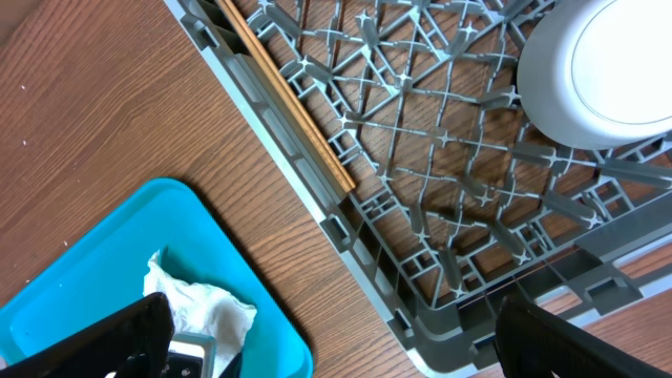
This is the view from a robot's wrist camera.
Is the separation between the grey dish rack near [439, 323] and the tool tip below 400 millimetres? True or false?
True.

